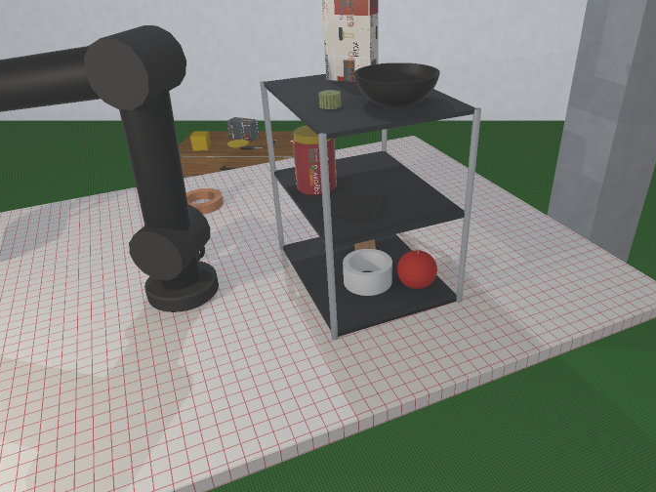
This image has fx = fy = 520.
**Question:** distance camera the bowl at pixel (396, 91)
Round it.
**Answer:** Maybe 0.78 m.

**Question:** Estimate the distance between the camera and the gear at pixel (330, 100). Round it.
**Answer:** 0.84 m, roughly.

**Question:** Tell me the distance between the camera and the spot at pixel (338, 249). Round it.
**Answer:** Around 1.18 m.

